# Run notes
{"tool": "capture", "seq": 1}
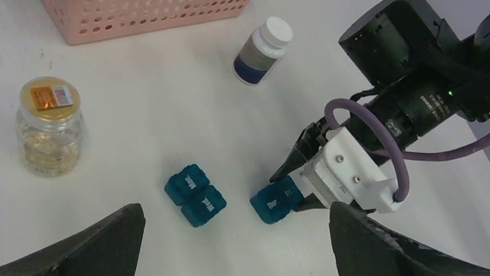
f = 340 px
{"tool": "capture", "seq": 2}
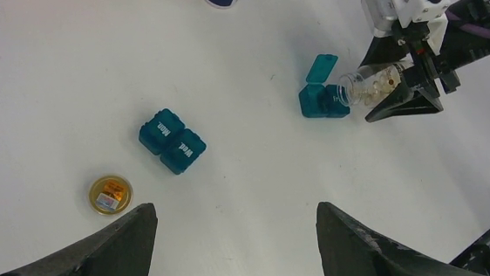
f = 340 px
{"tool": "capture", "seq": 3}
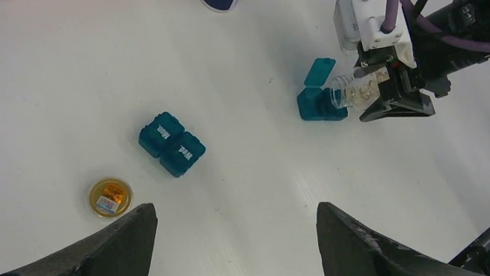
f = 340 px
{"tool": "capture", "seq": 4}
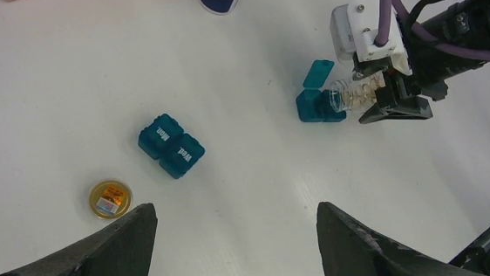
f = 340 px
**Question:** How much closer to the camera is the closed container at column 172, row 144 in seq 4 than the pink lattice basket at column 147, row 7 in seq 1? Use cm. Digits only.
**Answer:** 5.9

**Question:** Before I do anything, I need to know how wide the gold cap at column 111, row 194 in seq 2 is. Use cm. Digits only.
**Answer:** 3.6

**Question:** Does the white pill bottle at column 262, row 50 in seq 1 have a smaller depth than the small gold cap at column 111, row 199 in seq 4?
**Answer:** Nope.

